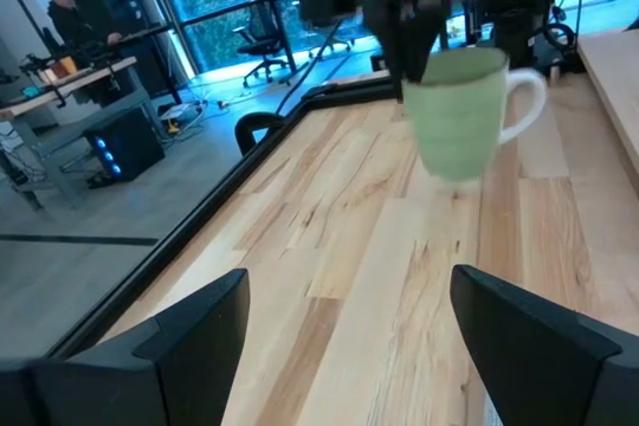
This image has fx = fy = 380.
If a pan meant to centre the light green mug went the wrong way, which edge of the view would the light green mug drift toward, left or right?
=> right
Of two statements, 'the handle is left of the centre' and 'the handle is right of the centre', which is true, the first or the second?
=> the second
